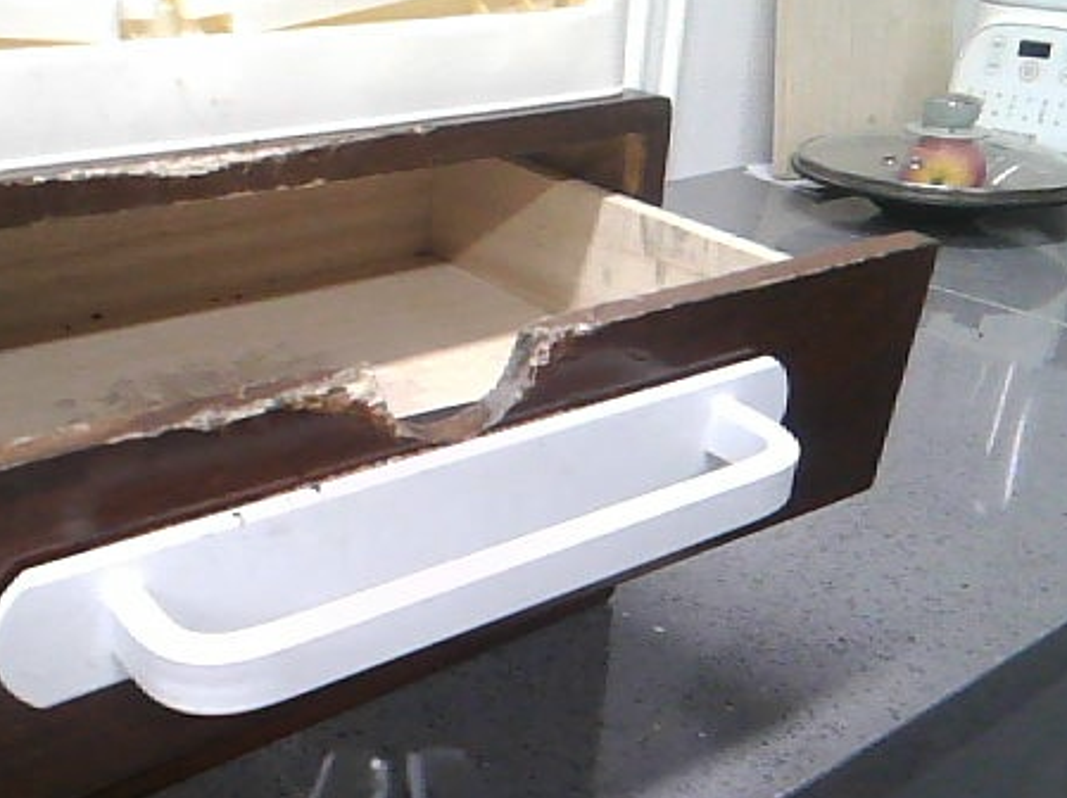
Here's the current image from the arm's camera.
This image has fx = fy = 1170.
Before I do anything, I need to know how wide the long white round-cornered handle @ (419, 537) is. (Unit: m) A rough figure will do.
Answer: 0.04 m.
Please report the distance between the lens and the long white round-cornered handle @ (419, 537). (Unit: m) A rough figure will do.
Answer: 0.25 m.
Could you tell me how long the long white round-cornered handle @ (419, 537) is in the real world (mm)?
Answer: 180 mm.
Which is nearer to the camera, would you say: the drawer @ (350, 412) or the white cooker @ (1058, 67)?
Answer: The drawer.
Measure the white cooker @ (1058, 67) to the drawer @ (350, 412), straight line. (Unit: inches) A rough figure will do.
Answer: 50 in.
